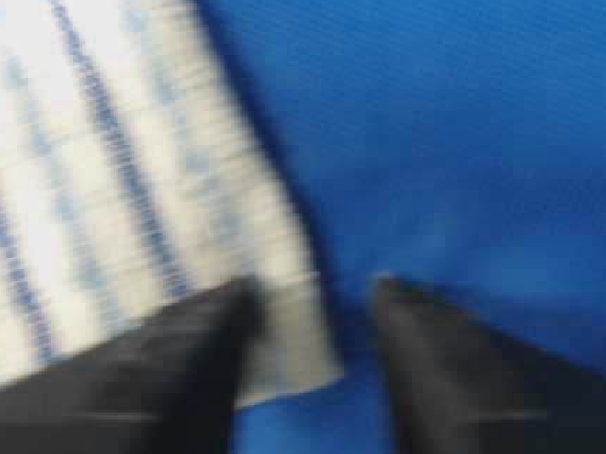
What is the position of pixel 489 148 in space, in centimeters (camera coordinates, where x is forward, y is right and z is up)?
(16.8, 3.4, 1.4)

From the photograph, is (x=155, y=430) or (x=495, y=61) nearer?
(x=155, y=430)

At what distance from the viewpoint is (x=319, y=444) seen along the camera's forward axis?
172mm

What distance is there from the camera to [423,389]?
0.374 ft

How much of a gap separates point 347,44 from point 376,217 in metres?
0.033

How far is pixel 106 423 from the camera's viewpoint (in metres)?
0.089

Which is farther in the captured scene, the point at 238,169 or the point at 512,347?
the point at 238,169

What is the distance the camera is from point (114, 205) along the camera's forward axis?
0.552 ft

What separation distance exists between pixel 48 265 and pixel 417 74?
7.7 centimetres

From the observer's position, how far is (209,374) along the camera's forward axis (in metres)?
0.122

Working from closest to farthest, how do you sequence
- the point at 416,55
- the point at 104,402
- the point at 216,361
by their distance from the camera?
1. the point at 104,402
2. the point at 216,361
3. the point at 416,55

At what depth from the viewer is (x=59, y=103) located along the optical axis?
16.8cm

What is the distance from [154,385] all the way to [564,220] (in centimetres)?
9.4

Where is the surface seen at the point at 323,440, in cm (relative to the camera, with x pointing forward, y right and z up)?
(17.2, 0.4, -4.1)

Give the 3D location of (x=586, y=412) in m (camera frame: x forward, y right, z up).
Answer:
(0.089, 0.028, -0.018)

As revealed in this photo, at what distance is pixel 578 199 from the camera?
6.56 inches

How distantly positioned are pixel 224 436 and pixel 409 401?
2.9 cm

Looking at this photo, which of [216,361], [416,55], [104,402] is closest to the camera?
[104,402]

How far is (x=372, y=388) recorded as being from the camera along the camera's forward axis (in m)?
0.171

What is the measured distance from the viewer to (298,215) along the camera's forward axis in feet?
0.563

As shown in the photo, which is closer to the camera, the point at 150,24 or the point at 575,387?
the point at 575,387

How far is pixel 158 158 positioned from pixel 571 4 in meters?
0.079
